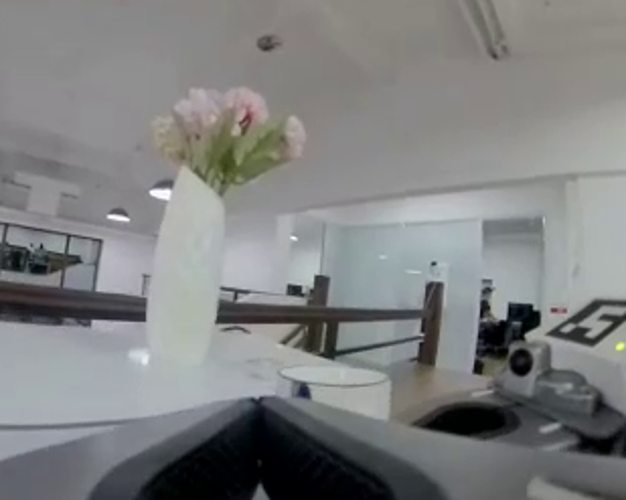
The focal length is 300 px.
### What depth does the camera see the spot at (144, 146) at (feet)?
Looks like 15.4 ft.

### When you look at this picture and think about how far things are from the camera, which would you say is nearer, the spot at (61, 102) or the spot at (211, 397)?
The closer one is the spot at (211, 397).

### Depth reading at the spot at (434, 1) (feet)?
Estimated at 7.3 ft.

